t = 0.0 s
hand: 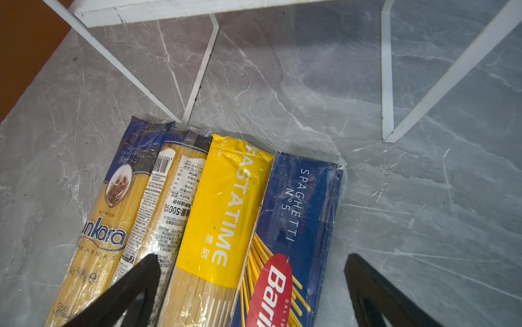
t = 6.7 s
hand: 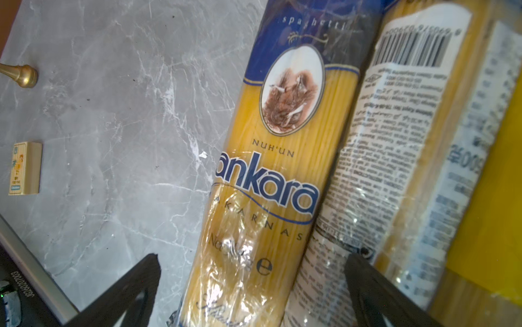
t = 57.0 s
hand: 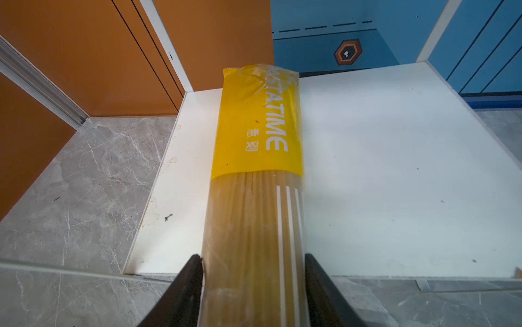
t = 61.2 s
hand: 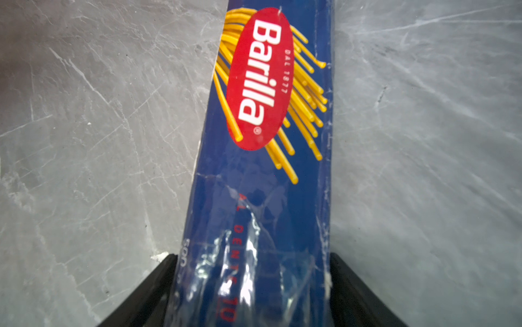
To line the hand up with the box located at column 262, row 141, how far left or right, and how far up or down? right 0 inches and up 2 inches
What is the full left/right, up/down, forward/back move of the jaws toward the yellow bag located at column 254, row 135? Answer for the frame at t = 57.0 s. right 0 inches, up 2 inches and forward 3 inches
